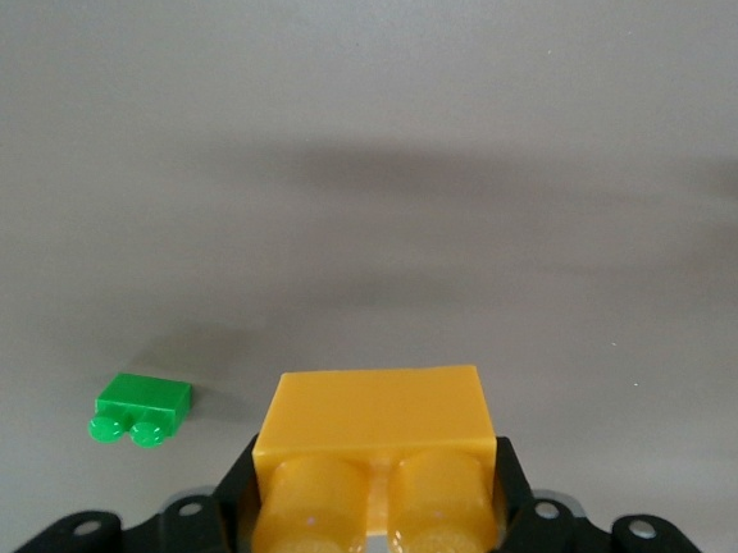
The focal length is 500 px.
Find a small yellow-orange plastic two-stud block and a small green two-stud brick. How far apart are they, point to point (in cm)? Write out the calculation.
Small yellow-orange plastic two-stud block: pixel (376, 434), depth ≈ 13.0 cm
Small green two-stud brick: pixel (139, 407), depth ≈ 40.4 cm
Difference in the image plane ≈ 22.7 cm
Depth difference = 40.4 − 13.0 = 27.4 cm
Straight-line distance = √(difference in the image plane² + depth difference²) = √(22.7² + 27.4²) = 35.6 cm
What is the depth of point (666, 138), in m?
0.382
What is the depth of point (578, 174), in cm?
38.9
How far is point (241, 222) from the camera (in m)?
0.387
